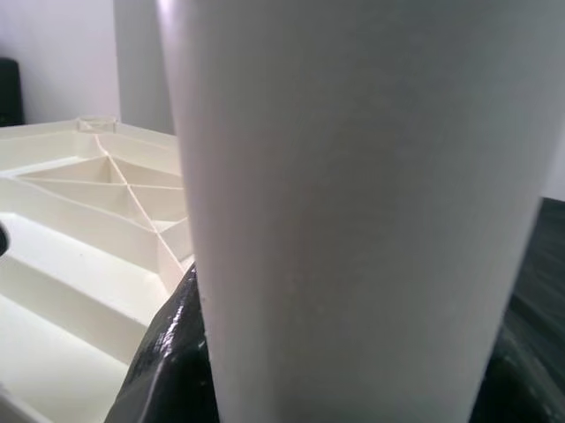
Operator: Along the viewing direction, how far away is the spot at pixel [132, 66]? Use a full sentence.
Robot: The camera is separated from the spot at pixel [132, 66] by 928mm.
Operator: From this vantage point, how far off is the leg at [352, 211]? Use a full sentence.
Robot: From the viewpoint of this photo, the leg at [352, 211] is 45mm away.
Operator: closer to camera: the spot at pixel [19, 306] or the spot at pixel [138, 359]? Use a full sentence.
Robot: Weighing the spot at pixel [19, 306] against the spot at pixel [138, 359] for camera distance, the nearer is the spot at pixel [138, 359].
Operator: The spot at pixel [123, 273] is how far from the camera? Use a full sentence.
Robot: Looking through the camera, the spot at pixel [123, 273] is about 248mm away.
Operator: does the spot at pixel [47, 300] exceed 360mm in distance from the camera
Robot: no
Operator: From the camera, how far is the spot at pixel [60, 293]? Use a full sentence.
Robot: The camera is separated from the spot at pixel [60, 293] by 215mm.
